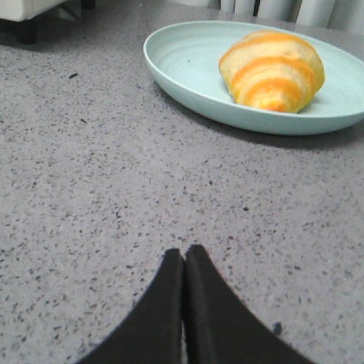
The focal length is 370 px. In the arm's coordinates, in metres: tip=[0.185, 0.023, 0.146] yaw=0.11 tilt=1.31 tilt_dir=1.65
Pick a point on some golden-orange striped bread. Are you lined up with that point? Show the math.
Golden-orange striped bread: pixel (272, 71)
Where the gripper would land if lowered vertically: (179, 344)
Gap right in the picture ≈ 0.067 m
Gap up in the picture ≈ 0.186 m
Picture right, in the arm's axes = (cos(yaw), sin(yaw)) = (cos(0.11), sin(0.11)) = (0.994, 0.110)
Picture up, in the arm's axes = (-sin(yaw), cos(yaw)) = (-0.110, 0.994)
Move = gap right × picture right + gap up × picture up = 0.067 × (0.994, 0.110) + 0.186 × (-0.110, 0.994) = (0.046, 0.192) m
New position = tip + move = (0.185, 0.023) + (0.046, 0.192) = (0.231, 0.215) m
Distance to move = √(0.046² + 0.192²) = 0.197 m
Lined up (within 0.02 m)? 0.197 ≥ 0.02, so no
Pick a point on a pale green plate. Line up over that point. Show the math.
Pale green plate: pixel (184, 65)
Where the gripper would land if lowered vertically: (179, 344)
Gap right in the picture ≈ 0.007 m
Gap up in the picture ≈ 0.270 m
Picture right, in the arm's axes = (cos(yaw), sin(yaw)) = (cos(0.11), sin(0.11)) = (0.994, 0.110)
Picture up, in the arm's axes = (-sin(yaw), cos(yaw)) = (-0.110, 0.994)
Move = gap right × picture right + gap up × picture up = 0.007 × (0.994, 0.110) + 0.270 × (-0.110, 0.994) = (-0.023, 0.269) m
New position = tip + move = (0.185, 0.023) + (-0.023, 0.269) = (0.162, 0.292) m
Distance to move = √((-0.023)² + 0.269²) = 0.270 m
Lined up before the move (within 0.02 m)? 0.270 ≥ 0.02, so no
